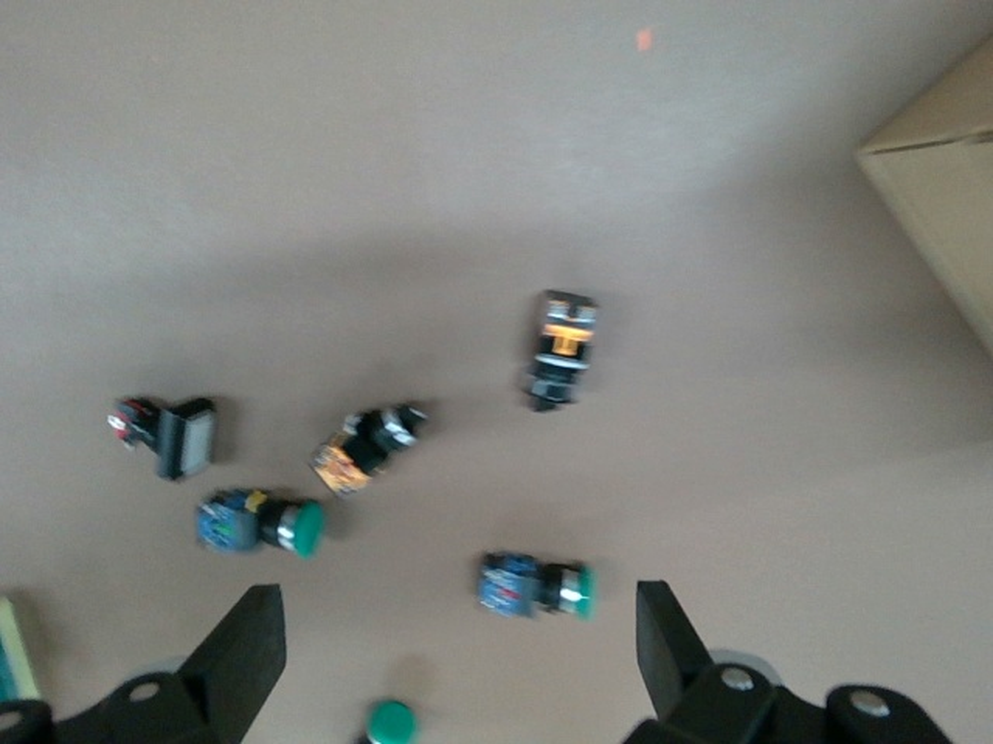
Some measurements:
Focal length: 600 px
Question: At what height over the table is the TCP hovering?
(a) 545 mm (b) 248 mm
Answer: b

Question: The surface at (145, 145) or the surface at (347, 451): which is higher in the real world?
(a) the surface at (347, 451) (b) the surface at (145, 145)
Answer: a

